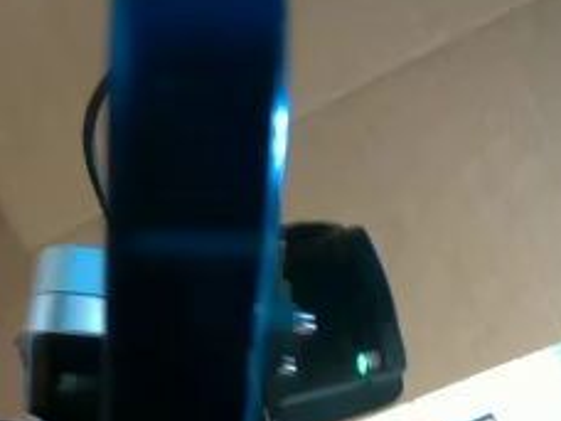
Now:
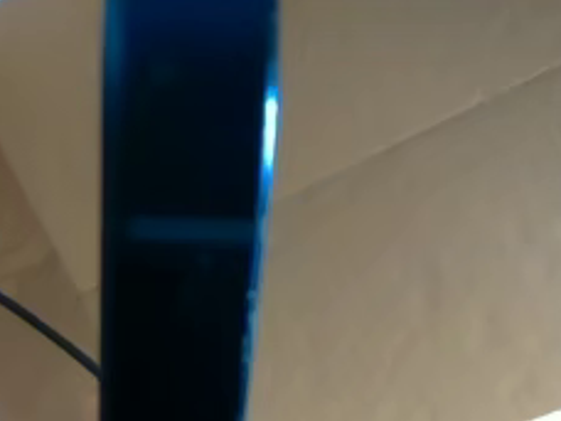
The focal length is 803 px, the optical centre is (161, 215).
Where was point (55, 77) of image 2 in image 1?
out of view
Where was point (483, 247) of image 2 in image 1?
[444, 195]
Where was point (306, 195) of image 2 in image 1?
hidden
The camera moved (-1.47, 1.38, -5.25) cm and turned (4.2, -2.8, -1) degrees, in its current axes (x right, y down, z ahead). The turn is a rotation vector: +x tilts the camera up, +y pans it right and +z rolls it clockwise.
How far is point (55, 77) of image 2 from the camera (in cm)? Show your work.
In image 1: out of view, so can't triangulate
Estimated depth ≈ 109.9 cm
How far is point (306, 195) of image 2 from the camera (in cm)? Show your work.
In image 1: hidden, so can't triangulate
Estimated depth ≈ 104.4 cm
